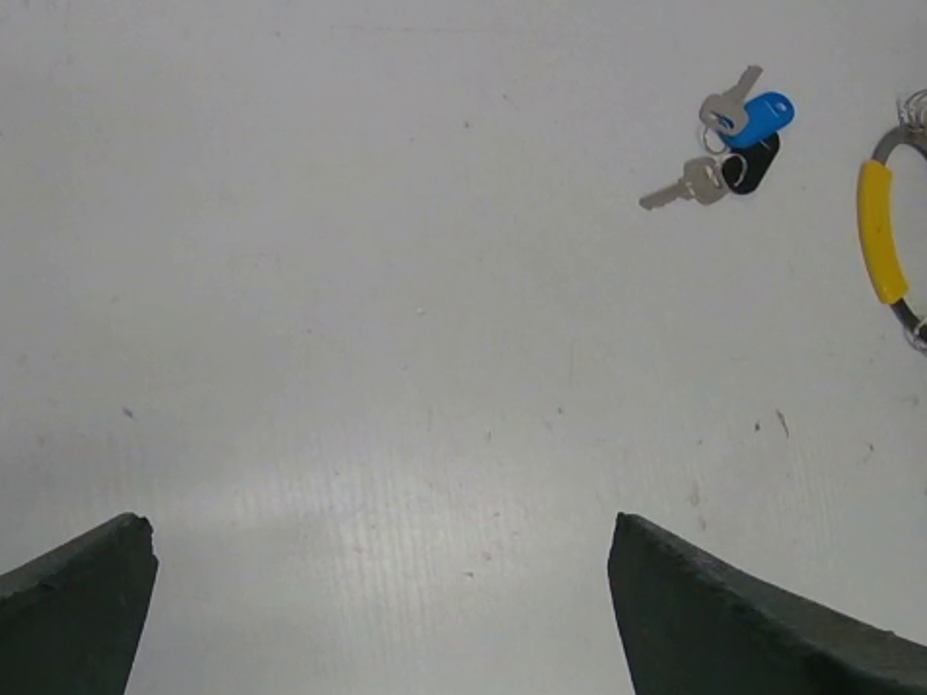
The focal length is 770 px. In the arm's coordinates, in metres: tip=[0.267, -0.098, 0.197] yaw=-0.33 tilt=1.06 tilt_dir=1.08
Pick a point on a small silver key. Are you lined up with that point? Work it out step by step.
Small silver key: pixel (700, 183)
Where the gripper would land if lowered straight down: (272, 545)
Error right in the picture ≈ 0.217 m
Error up in the picture ≈ 0.188 m
Picture right, in the arm's axes = (cos(yaw), sin(yaw)) = (cos(-0.33), sin(-0.33)) = (0.946, -0.324)
Picture up, in the arm's axes = (-sin(yaw), cos(yaw)) = (0.324, 0.946)
Move = error right · picture right + error up · picture up = 0.217 · (0.946, -0.324) + 0.188 · (0.324, 0.946) = (0.266, 0.108) m
Target = tip + move = (0.267, -0.098) + (0.266, 0.108) = (0.533, 0.010) m
Distance to move = √(0.266² + 0.108²) = 0.287 m
Lined up (within 0.02 m)? 0.287 ≥ 0.02, so no
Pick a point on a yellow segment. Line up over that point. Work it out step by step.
Yellow segment: pixel (881, 257)
Where the gripper would land if lowered straight down: (272, 545)
Error right in the picture ≈ 0.330 m
Error up in the picture ≈ 0.160 m
Picture right, in the arm's axes = (cos(yaw), sin(yaw)) = (cos(-0.33), sin(-0.33)) = (0.946, -0.324)
Picture up, in the arm's axes = (-sin(yaw), cos(yaw)) = (0.324, 0.946)
Move = error right · picture right + error up · picture up = 0.330 · (0.946, -0.324) + 0.160 · (0.324, 0.946) = (0.364, 0.044) m
Target = tip + move = (0.267, -0.098) + (0.364, 0.044) = (0.631, -0.054) m
Distance to move = √(0.364² + 0.044²) = 0.367 m
Lined up before moving (within 0.02 m)? 0.367 ≥ 0.02, so no
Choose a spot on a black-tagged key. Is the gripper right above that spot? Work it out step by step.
Black-tagged key: pixel (742, 166)
Where the gripper would land if lowered straight down: (272, 545)
Error right in the picture ≈ 0.241 m
Error up in the picture ≈ 0.200 m
Picture right, in the arm's axes = (cos(yaw), sin(yaw)) = (cos(-0.33), sin(-0.33)) = (0.946, -0.324)
Picture up, in the arm's axes = (-sin(yaw), cos(yaw)) = (0.324, 0.946)
Move = error right · picture right + error up · picture up = 0.241 · (0.946, -0.324) + 0.200 · (0.324, 0.946) = (0.293, 0.111) m
Target = tip + move = (0.267, -0.098) + (0.293, 0.111) = (0.560, 0.013) m
Distance to move = √(0.293² + 0.111²) = 0.313 m
Lined up (within 0.02 m)? 0.313 ≥ 0.02, so no
